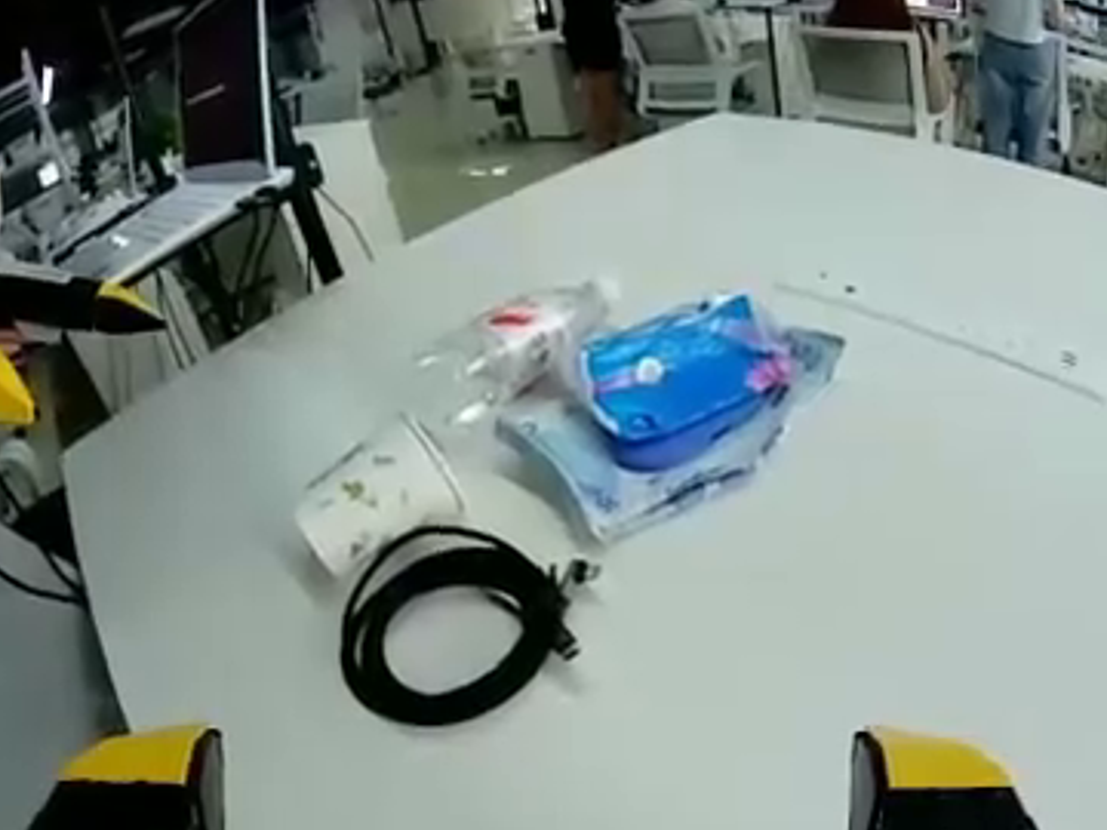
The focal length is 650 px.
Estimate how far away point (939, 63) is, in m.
1.51
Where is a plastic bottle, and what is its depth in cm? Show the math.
Pixel: (472, 373)
Endpoints: (485, 313), (537, 378)
Span in pixels = √((537 − 485)² + (378 − 313)²) = 83 px
Physical span ≈ 5.7 cm
Depth = focal length × physical span ÷ span in pixels = 650 × 5.7 ÷ 83 = 44.6 cm
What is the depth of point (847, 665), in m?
0.25
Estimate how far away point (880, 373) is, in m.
0.40
